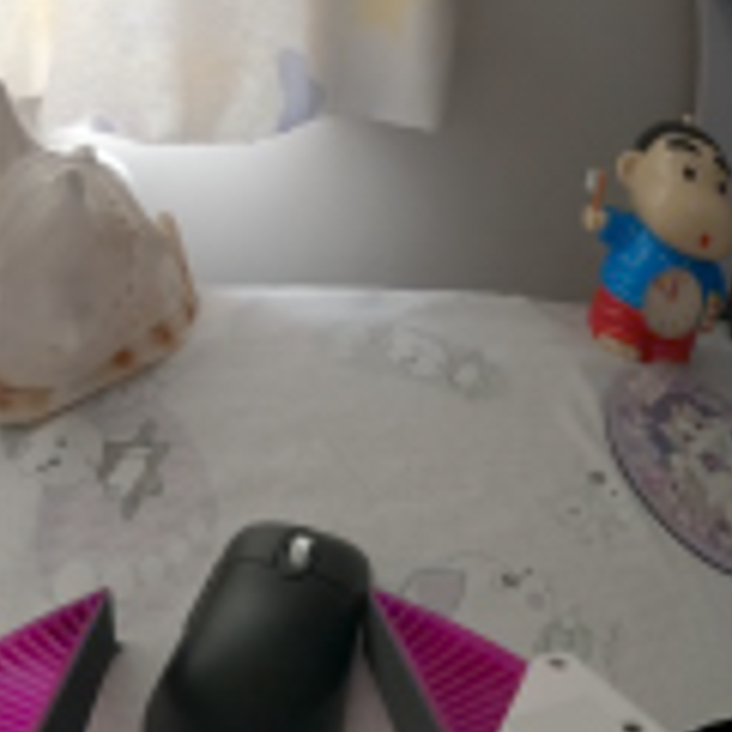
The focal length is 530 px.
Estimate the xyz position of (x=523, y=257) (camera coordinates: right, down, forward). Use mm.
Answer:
(237, -159, 745)

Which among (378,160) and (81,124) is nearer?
(81,124)

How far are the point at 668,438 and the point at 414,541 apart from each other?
0.235 metres

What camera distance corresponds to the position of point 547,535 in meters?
0.262

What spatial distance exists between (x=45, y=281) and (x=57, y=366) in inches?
1.96

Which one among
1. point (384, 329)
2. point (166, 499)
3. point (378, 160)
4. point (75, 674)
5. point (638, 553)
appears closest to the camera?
point (75, 674)

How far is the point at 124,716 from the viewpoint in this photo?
14.4 cm

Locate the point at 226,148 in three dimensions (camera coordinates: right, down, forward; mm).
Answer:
(-157, -269, 594)

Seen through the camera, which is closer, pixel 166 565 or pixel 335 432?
pixel 166 565

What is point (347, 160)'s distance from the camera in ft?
2.076

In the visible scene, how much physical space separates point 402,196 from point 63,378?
1.696ft

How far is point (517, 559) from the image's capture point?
0.246 meters

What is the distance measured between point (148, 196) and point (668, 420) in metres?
0.617

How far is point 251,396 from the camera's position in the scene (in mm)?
318

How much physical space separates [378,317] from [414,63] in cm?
30.2

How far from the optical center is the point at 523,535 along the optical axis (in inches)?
10.24

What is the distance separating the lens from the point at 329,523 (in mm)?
246

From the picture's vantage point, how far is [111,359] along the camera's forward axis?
29.5cm

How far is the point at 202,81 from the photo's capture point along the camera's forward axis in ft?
1.436

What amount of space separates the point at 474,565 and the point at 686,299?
329 mm

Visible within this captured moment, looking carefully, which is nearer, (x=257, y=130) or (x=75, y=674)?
(x=75, y=674)

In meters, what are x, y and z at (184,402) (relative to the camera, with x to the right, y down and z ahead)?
(-0.107, 0.021, 0.301)

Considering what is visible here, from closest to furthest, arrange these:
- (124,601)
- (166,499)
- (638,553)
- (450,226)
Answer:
(124,601), (166,499), (638,553), (450,226)
